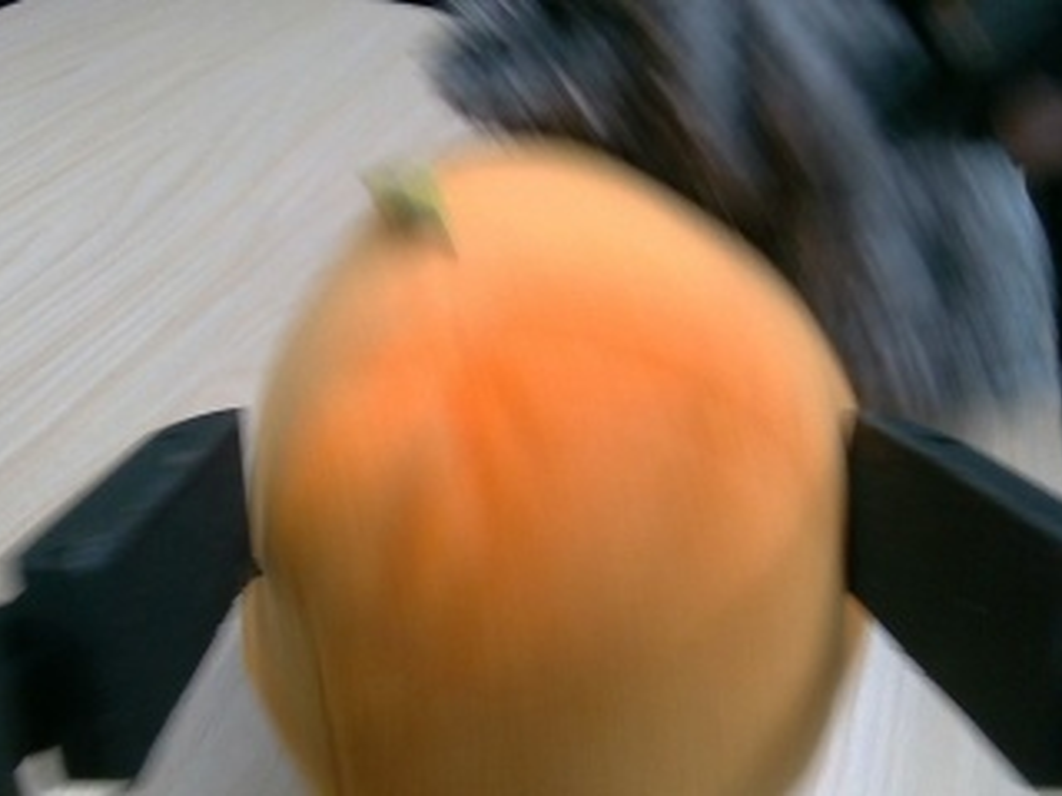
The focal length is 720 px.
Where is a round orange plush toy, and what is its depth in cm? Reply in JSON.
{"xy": [549, 608], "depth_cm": 8.2}
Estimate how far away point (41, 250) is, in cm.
28.3
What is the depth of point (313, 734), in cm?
9.0
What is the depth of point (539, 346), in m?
0.09
